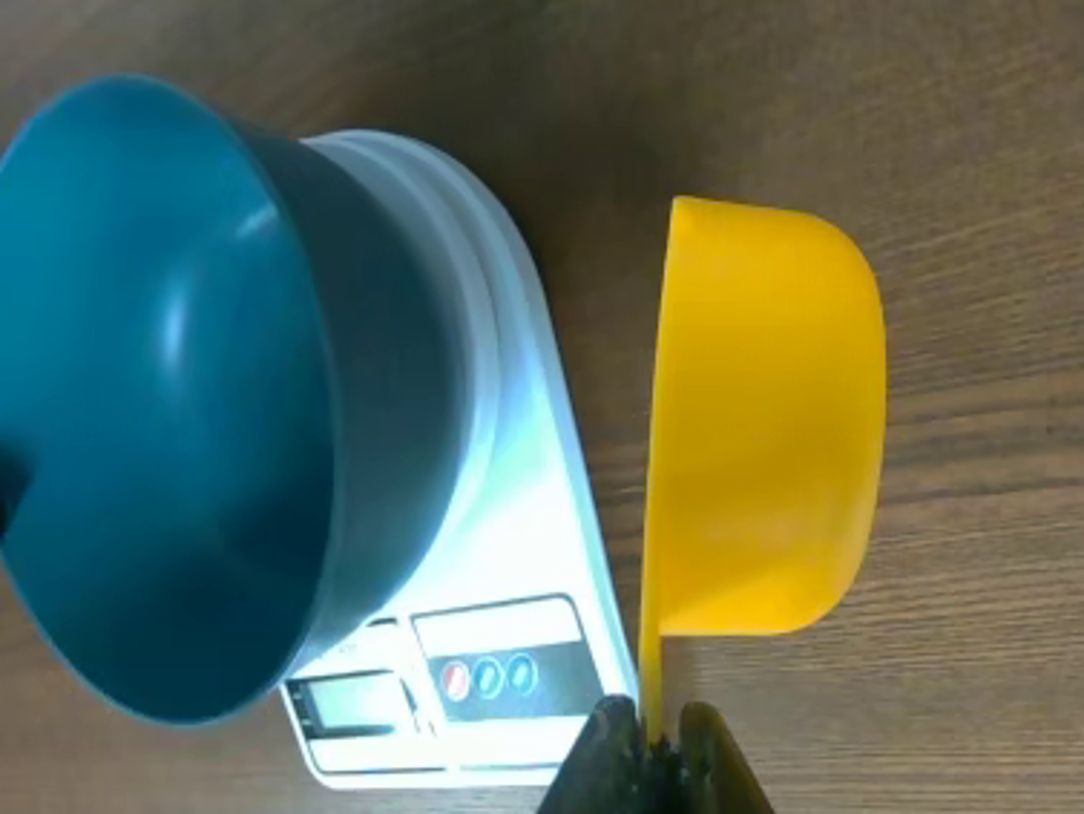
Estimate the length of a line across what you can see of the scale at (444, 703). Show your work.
Actual span ~ 20.4 cm
Edge pixels: (460, 168), (460, 786)
Apparent span = 786 - 168 = 618 px
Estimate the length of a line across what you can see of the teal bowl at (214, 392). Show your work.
Actual span ~ 16.3 cm
Edge pixels: (18, 136), (355, 623)
Apparent span = sqrt((355 - 18)**2 + (623 - 136)**2) = 592 px
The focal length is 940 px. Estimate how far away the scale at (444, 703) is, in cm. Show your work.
Depth = focal length * actual span / apparent span = 940 * 20.4 / 618 = 31.0 cm
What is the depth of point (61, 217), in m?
0.279
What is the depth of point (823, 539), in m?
0.118
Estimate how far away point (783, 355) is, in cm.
11.6
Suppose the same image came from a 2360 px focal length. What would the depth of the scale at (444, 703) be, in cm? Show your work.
Depth = focal length * actual span / apparent span = 2360 * 20.4 / 618 = 77.9 cm
